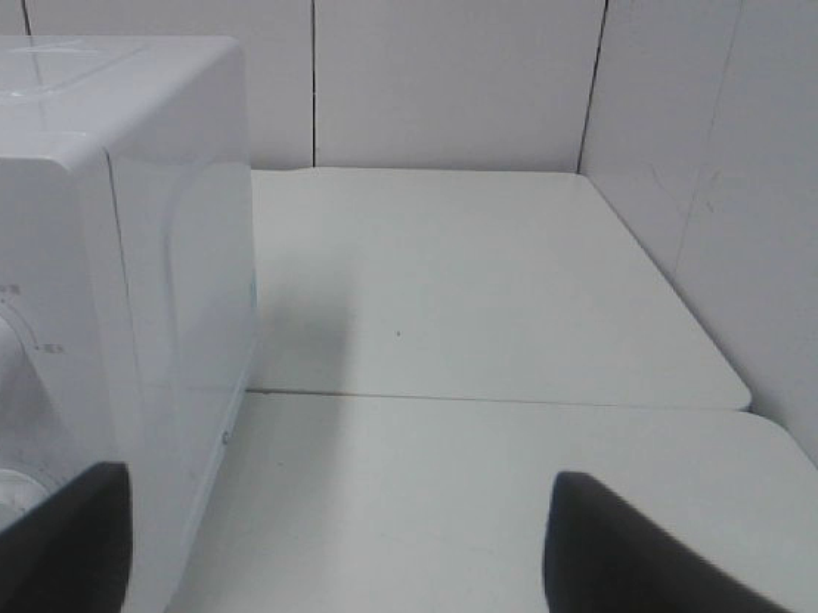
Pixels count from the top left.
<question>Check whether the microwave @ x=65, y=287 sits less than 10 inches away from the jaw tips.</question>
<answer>Yes.</answer>
